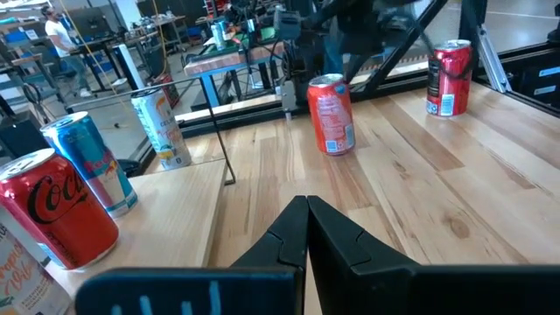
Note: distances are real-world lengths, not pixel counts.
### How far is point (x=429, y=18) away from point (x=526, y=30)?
Around 136.1in.

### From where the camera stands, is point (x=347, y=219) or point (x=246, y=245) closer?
Point (x=347, y=219).

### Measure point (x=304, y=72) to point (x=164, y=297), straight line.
Around 24.5in.

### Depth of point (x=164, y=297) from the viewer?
Around 1.4in.

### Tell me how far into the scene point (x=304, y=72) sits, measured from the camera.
Around 24.3in.

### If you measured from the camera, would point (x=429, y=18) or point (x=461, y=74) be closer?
Point (x=461, y=74).

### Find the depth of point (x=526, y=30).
Around 116.1in.

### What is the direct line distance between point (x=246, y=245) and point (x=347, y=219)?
Around 11.4in.

